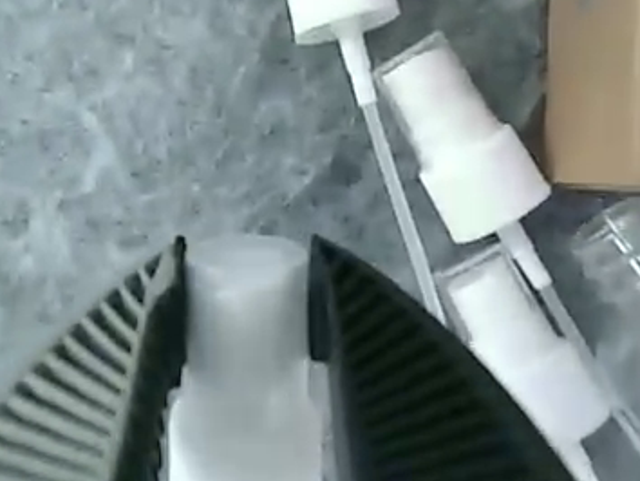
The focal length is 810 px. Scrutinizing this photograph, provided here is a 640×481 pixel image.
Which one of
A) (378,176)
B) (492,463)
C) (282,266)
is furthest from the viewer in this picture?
(378,176)

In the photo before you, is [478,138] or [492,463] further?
[478,138]

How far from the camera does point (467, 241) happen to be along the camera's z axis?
0.178 m

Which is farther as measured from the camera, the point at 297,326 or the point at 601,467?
the point at 601,467

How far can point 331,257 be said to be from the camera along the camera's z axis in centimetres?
13.3

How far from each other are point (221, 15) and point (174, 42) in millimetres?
12

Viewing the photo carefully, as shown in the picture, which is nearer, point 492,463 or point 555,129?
point 492,463

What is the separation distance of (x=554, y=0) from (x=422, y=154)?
0.043 m

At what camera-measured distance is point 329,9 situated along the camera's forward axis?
0.158 m

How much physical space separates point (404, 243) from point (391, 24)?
48 millimetres

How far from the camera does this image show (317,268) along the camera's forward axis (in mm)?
131

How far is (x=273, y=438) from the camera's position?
0.132 meters

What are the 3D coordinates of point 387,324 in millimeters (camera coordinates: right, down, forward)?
(9, 12, 115)

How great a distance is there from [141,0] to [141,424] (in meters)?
0.108

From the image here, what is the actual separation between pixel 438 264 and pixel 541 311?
23 mm

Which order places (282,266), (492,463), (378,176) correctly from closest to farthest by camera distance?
(492,463) < (282,266) < (378,176)

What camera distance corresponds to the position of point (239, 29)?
0.174 m

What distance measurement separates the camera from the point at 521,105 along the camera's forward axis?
176mm

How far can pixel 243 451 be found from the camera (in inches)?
5.18

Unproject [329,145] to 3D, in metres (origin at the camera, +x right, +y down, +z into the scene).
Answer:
(0.002, -0.021, 0.177)

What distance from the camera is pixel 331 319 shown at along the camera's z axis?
0.387 feet

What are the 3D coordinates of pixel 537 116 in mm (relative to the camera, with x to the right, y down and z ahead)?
(47, -27, 177)
